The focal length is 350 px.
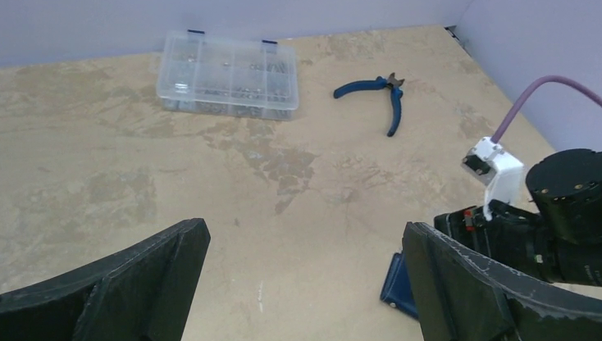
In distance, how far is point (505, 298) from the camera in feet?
0.228

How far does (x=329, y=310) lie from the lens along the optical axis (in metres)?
0.415

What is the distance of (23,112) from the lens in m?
0.478

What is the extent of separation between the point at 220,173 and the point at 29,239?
0.710ft

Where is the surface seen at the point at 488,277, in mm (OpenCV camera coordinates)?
(46, 26, 83)

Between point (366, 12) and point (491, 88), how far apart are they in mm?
315

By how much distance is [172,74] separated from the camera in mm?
522

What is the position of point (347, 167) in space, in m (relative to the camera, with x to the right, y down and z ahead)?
(0.072, -0.004, 0.536)

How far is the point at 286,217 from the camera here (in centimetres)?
47.0

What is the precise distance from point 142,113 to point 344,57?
378mm

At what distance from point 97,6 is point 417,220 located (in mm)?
542

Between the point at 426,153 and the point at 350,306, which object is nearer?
the point at 350,306

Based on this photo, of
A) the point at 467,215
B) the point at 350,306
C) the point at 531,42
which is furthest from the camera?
the point at 531,42

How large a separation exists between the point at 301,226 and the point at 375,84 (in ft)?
1.038

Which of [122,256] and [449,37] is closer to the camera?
[122,256]

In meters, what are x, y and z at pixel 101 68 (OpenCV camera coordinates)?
(-0.299, -0.153, 0.545)

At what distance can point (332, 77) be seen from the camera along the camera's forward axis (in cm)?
64.2

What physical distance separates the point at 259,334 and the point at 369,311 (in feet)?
0.440

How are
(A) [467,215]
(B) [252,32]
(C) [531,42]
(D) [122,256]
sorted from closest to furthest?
(D) [122,256]
(A) [467,215]
(B) [252,32]
(C) [531,42]

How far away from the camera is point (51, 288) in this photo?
7.9 centimetres

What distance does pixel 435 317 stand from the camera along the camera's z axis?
107mm

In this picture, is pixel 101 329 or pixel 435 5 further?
pixel 435 5

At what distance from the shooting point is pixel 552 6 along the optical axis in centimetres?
65.1
